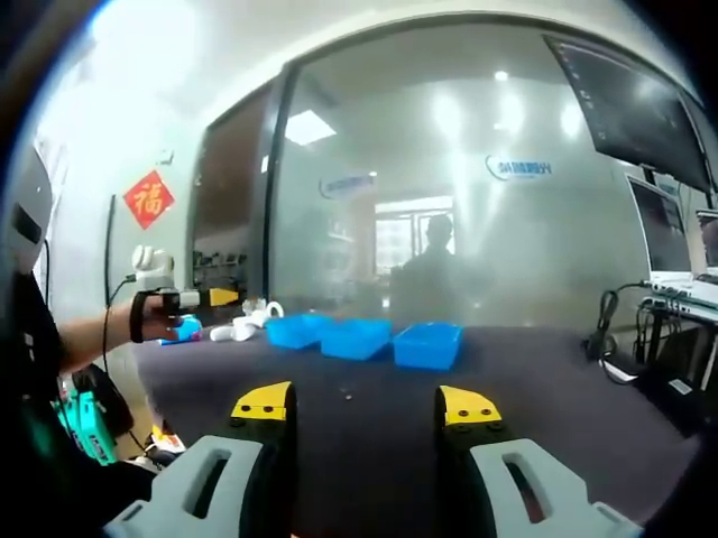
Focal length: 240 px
Looking at this photo, what's the depth of the surface at 247,214?
Answer:
Approximately 114.1 centimeters
Which has the lower depth value, the surface at 307,126 or the surface at 389,325?
Answer:
The surface at 389,325
Need depth of the surface at 206,146 from the camera.
Answer:
Approximately 139.4 centimeters
Which one is closer up, the surface at 272,230 or the surface at 218,385?
Answer:
The surface at 218,385
Report the depth value at the surface at 567,222.
Answer:
Approximately 56.2 centimeters
